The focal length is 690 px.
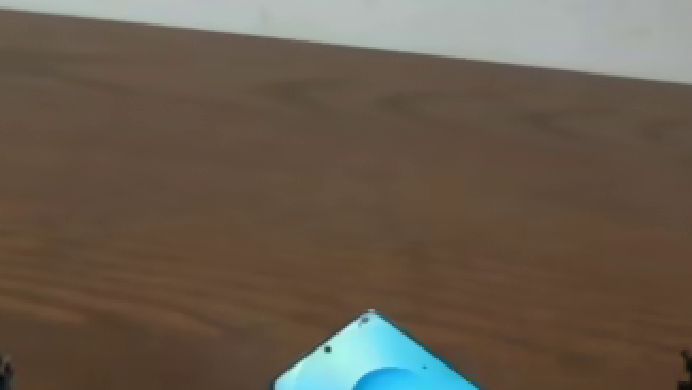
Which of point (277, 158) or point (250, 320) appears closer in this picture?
point (250, 320)

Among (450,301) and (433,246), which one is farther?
(433,246)

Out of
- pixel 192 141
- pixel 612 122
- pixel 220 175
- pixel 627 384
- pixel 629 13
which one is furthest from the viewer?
pixel 629 13

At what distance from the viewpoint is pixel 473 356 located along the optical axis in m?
0.330

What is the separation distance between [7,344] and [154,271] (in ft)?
0.244

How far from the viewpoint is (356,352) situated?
31.2 centimetres

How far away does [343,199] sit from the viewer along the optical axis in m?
0.421

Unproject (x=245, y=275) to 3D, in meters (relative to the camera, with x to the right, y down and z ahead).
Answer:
(-0.051, 0.041, 0.356)

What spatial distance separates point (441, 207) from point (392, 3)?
0.240m

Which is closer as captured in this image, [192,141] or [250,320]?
[250,320]

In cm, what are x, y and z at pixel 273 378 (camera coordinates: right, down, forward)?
(-3.2, 7.9, 30.5)

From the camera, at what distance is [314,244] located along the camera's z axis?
383 mm

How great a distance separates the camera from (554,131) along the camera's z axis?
0.525 meters

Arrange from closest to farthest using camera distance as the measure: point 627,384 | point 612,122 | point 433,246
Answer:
point 627,384 < point 433,246 < point 612,122

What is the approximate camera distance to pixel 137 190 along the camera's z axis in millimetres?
402

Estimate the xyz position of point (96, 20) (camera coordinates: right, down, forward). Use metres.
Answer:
(-0.219, -0.154, 0.596)

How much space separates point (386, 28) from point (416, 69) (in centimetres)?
4.8

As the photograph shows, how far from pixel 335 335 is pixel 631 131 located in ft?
1.088

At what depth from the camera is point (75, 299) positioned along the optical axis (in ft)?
1.076

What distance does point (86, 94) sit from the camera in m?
0.487

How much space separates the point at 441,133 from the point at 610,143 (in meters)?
0.130

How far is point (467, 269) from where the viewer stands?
380mm

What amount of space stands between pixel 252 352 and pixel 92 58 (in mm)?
325
